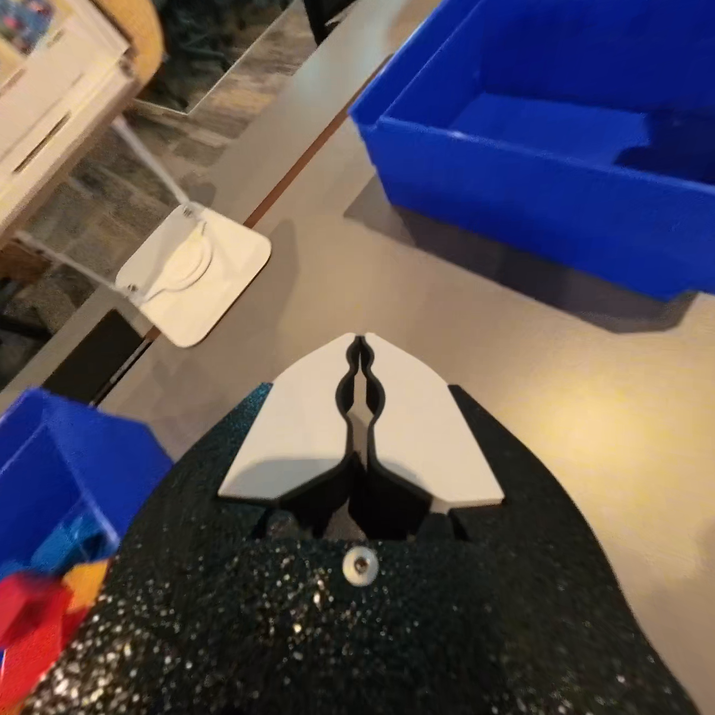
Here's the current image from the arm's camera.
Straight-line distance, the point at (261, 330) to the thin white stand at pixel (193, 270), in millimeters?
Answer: About 143 mm.
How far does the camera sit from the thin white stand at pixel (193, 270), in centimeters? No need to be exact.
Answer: 38 cm, roughly.
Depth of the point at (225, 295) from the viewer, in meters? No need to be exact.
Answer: The depth is 0.36 m.
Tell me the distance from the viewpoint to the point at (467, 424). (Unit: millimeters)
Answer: The camera is 82 mm from the point at (467, 424).
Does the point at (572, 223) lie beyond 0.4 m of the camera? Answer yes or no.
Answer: no
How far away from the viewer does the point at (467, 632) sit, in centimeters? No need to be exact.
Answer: Maybe 4 cm.
